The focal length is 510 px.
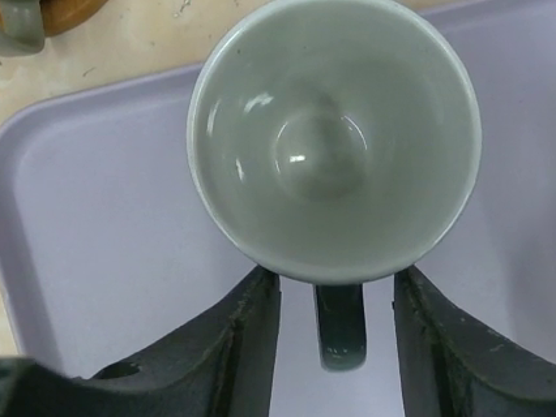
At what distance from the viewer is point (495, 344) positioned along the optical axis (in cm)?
8.5

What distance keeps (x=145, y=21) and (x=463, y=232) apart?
0.504 feet

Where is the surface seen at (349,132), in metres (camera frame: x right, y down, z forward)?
(0.021, -0.023, 0.151)

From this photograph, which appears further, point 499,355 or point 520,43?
point 520,43

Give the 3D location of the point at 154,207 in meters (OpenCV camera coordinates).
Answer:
(-0.048, 0.000, 0.207)

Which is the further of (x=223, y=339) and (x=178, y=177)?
(x=178, y=177)

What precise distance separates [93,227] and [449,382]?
0.547 feet

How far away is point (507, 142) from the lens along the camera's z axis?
0.658 feet

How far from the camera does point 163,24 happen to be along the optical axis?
208mm

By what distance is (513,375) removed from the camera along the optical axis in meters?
0.07

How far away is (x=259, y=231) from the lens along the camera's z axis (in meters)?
0.13

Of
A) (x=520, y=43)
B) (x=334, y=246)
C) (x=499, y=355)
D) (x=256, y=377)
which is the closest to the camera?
(x=499, y=355)

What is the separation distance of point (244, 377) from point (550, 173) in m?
0.17

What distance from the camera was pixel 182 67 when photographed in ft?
0.65

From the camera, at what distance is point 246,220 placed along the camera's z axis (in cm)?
12.6

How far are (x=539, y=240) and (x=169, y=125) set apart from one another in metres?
0.16

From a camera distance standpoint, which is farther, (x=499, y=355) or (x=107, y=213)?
(x=107, y=213)

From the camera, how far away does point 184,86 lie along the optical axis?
20.4cm

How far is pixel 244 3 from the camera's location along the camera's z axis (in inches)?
8.12

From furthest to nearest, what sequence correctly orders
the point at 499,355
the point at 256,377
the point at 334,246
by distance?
the point at 334,246, the point at 256,377, the point at 499,355

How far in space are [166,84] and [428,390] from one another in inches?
6.03

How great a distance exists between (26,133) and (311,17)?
0.445 ft

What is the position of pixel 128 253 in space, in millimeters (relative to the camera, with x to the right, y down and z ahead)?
(-58, 18, 208)
